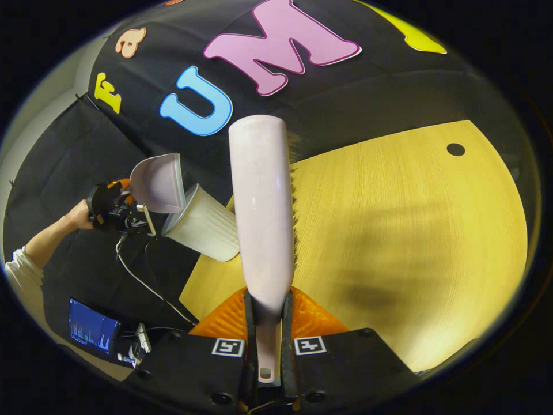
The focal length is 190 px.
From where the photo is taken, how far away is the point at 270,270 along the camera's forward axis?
101 mm

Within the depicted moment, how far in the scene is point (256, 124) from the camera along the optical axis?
9.1cm

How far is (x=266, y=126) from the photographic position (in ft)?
0.304

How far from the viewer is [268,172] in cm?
9.5

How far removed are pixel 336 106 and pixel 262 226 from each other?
1.472ft

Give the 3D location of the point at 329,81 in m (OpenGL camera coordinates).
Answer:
(0.133, 0.336, -0.326)

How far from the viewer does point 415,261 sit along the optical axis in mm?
246

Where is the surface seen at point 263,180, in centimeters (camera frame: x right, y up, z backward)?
(-0.7, 1.6, -9.5)

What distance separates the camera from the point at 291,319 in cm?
8.5

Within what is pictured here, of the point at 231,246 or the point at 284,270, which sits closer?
the point at 284,270

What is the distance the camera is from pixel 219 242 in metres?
0.511

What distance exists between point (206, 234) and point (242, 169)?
43.7 cm

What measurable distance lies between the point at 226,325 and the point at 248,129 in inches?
4.75

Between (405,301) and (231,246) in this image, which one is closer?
(405,301)

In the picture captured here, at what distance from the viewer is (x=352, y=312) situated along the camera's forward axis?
26.0 centimetres

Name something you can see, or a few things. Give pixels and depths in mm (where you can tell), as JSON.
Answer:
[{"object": "yellow wooden desktop", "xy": [399, 230]}, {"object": "ribbed bin", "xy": [206, 225], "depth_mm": 473}, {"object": "small screen", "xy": [94, 333]}, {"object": "pale pink broom", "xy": [262, 213], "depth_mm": 97}]

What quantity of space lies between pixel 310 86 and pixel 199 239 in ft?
1.784
